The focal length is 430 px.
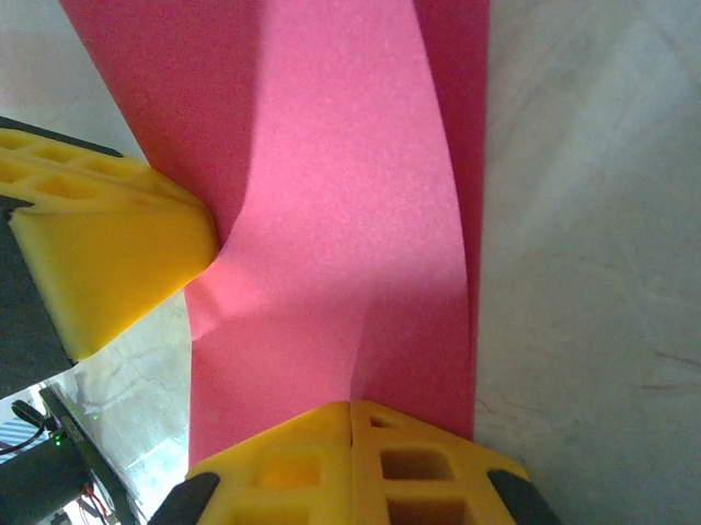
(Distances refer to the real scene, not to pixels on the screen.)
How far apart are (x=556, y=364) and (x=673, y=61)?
1.48 inches

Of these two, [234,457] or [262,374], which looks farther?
[262,374]

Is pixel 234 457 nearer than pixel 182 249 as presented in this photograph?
Yes

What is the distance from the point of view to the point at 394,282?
0.237 ft

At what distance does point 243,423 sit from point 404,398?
0.067 meters

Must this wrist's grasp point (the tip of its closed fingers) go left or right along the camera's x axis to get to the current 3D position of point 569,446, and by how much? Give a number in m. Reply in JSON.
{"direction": "right", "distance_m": 0.031}

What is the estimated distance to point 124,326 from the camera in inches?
3.74

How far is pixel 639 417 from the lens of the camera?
0.175ft

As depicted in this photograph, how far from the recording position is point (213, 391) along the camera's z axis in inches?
5.33

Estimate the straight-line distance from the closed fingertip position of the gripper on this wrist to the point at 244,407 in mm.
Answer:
44

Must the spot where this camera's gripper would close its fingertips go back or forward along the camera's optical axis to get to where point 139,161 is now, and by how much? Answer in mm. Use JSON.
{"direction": "forward", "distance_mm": 24}

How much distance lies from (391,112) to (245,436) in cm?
10.6

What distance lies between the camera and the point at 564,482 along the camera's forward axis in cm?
6.4

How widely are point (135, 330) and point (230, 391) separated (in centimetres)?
8.0

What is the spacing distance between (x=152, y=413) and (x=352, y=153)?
7.50 inches

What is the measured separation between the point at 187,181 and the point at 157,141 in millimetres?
14

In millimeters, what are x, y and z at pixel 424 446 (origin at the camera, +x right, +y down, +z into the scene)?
(13, 30, 71)

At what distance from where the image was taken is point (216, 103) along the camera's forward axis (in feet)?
0.286

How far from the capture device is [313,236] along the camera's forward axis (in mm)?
82

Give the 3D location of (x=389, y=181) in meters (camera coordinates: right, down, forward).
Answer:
(0.007, -0.013, 0.066)

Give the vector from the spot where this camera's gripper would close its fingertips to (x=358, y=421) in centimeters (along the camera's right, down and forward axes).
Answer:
(0.1, -0.6, -1.3)

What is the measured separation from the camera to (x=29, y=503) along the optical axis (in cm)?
35.7

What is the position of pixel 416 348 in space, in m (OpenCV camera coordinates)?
(0.012, 0.014, 0.074)

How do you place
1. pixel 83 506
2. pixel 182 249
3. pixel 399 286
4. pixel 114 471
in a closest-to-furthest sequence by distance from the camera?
pixel 399 286, pixel 182 249, pixel 114 471, pixel 83 506

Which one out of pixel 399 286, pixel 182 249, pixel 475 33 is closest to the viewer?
pixel 475 33

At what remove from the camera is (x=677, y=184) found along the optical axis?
43 millimetres

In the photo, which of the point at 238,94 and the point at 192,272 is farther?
the point at 192,272
